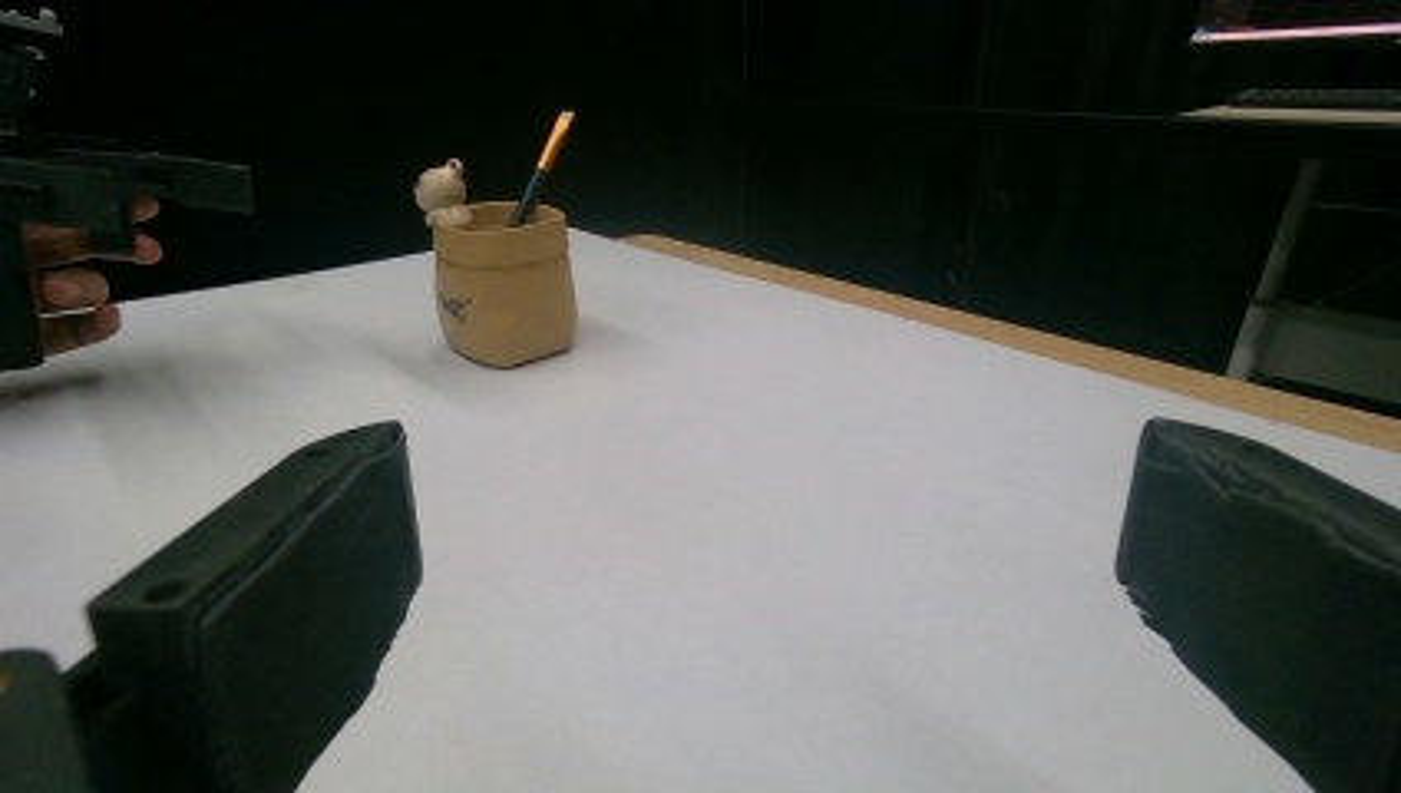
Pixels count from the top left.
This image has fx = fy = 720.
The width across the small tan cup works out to 0.072 m.
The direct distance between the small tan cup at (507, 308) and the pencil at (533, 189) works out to 0.078 m.
